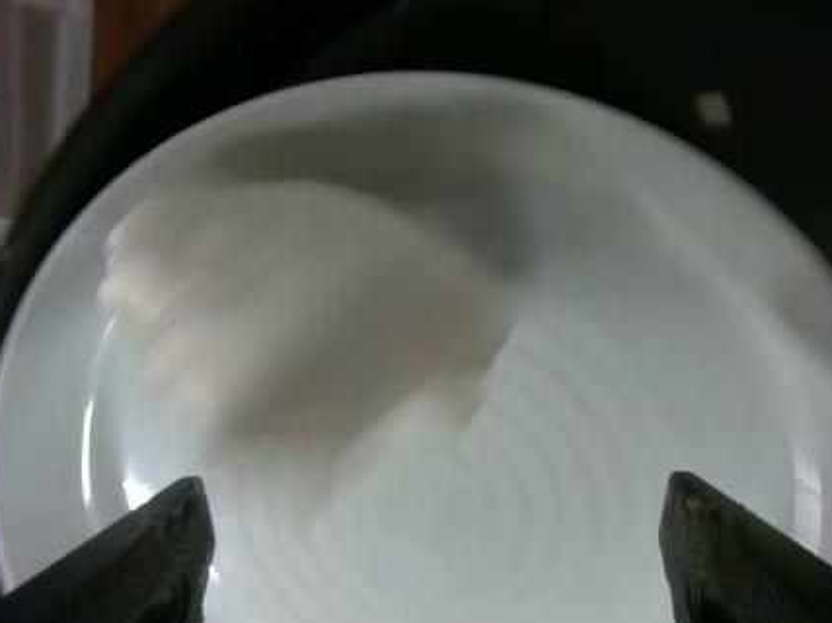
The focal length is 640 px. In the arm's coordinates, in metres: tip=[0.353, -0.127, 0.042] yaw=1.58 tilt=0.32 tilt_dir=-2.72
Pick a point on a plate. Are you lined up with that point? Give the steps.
Plate: pixel (694, 361)
Where the gripper would land: (464, 404)
Error right in the image ≈ 0.047 m
Error up in the image ≈ 0.013 m
Image right, in the arm's axes = (cos(yaw), sin(yaw)) = (cos(1.58), sin(1.58)) = (-0.009, 1.000)
Image up, in the arm's axes = (-sin(yaw), cos(yaw)) = (-1.000, -0.009)
Move = error right · image right + error up · image up = 0.047 · (-0.009, 1.000) + 0.013 · (-1.000, -0.009) = (-0.013, 0.047) m
Goal = tip + move = (0.353, -0.127) + (-0.013, 0.047) = (0.340, -0.080) m
Length of the move = √((-0.013)² + 0.047²) = 0.049 m
Lined up (within 0.02 m)? 0.049 ≥ 0.02, so no
